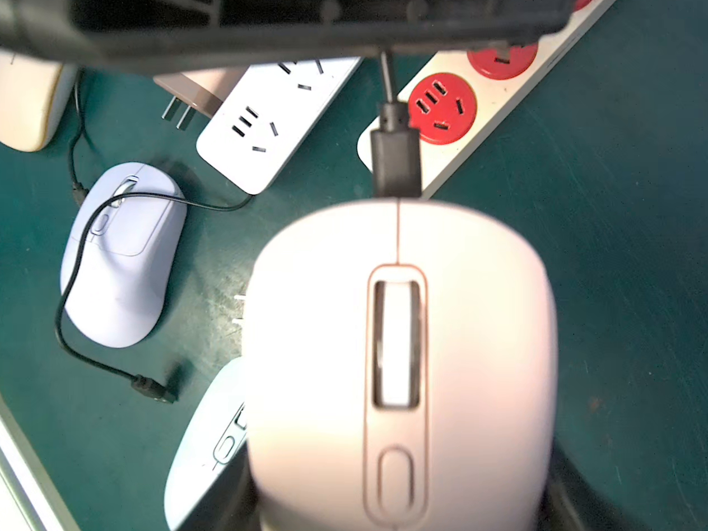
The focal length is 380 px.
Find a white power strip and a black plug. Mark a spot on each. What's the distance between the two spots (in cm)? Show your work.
White power strip: pixel (279, 99), depth ≈ 21.4 cm
Black plug: pixel (148, 386), depth ≈ 22.3 cm
Difference in the image plane ≈ 17.5 cm
Depth difference = 22.3 − 21.4 = 0.9 cm
Straight-line distance = √(difference in the image plane² + depth difference²) = √(17.5² + 0.9²) = 17.5 cm
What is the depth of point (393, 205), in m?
0.067
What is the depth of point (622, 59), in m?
0.219
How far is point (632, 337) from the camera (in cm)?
20.5
